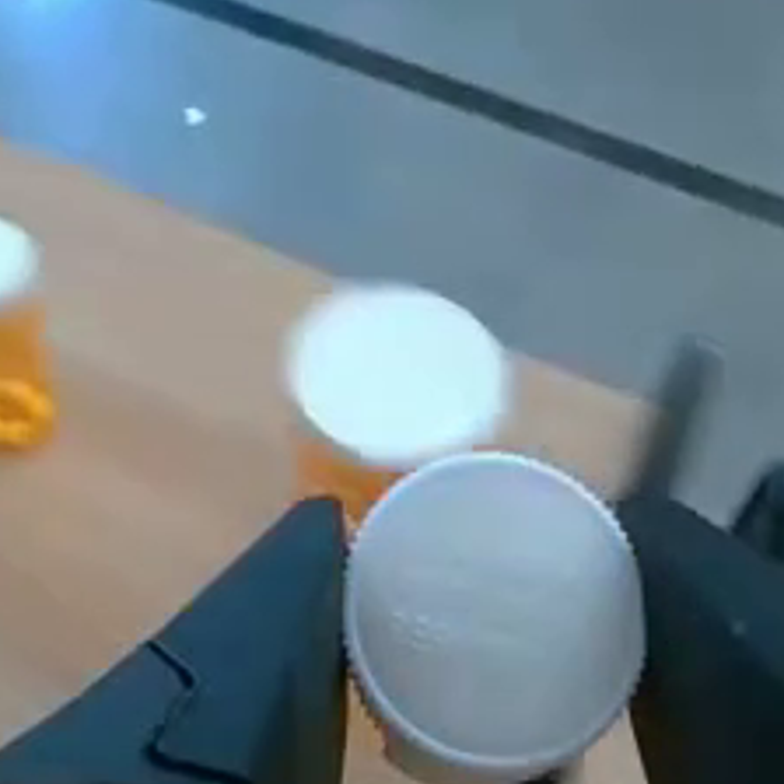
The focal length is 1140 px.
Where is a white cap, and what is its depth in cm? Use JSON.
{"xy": [495, 607], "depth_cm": 9.4}
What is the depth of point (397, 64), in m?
1.834
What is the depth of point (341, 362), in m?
0.230
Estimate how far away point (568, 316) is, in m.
1.520
